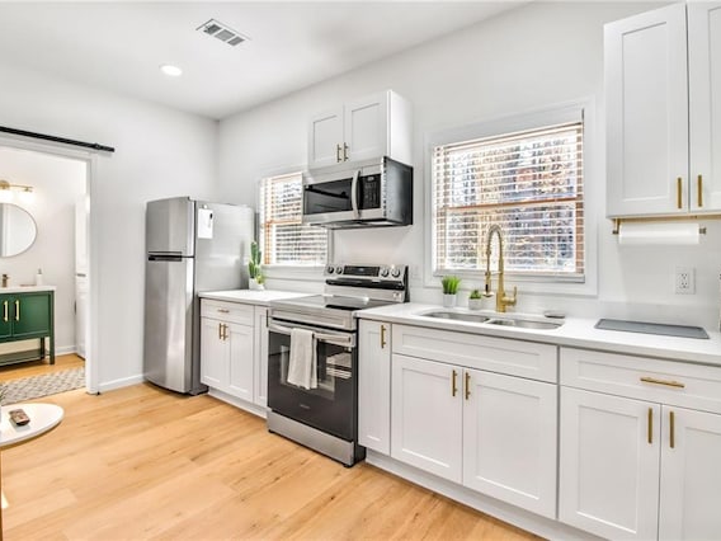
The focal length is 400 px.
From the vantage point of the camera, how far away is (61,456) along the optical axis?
252cm

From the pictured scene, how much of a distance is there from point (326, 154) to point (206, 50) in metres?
1.19

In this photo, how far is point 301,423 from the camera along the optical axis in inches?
105

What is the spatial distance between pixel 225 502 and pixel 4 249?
14.8ft

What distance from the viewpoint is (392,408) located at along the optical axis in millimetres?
2261

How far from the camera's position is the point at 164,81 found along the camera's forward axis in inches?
138

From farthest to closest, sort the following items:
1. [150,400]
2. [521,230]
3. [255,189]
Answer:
[255,189]
[150,400]
[521,230]

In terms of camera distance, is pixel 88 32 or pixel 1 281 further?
pixel 1 281

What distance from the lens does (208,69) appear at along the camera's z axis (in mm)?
3280

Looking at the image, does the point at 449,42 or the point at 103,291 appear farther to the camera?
the point at 103,291

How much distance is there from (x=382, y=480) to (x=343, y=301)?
3.93ft

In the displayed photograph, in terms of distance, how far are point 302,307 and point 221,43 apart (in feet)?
6.61

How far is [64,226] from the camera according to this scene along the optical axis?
5115 mm

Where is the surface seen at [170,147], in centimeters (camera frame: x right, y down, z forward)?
(-198, -128, 414)

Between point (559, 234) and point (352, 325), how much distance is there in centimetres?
134

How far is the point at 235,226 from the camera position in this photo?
3938 millimetres

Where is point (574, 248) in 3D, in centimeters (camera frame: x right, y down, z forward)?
(123, -13, 228)

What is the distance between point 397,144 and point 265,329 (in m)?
1.68

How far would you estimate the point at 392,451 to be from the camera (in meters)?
2.25

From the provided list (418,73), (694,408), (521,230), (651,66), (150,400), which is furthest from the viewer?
(150,400)

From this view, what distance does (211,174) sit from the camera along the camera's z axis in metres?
4.53

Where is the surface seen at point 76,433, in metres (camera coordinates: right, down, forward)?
(-2.03, 1.17, 2.84)

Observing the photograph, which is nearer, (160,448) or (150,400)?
(160,448)
